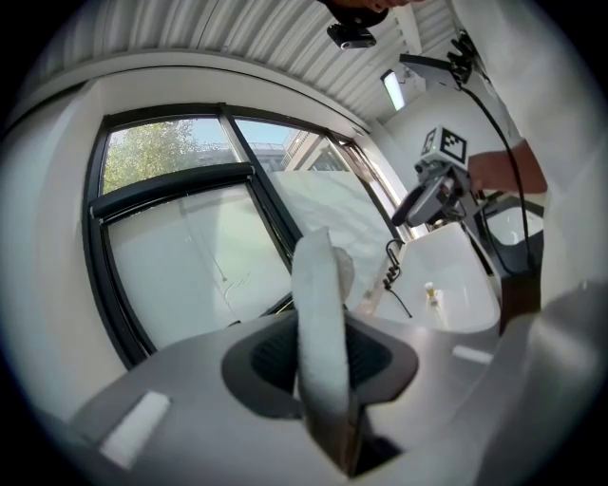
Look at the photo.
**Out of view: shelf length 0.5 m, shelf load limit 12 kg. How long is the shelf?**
The shelf is 0.5 m long.

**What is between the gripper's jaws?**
A long, whitish object is between the gripper's dark jaws.

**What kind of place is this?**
It is an indoor room with white walls, a ribbed ceiling and a large dark-framed window.

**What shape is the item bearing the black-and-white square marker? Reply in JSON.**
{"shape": "cube"}

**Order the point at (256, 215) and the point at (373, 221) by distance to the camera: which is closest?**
the point at (256, 215)

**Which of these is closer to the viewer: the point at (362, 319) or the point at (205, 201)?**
the point at (362, 319)

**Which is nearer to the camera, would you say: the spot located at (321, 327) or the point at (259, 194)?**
the spot located at (321, 327)

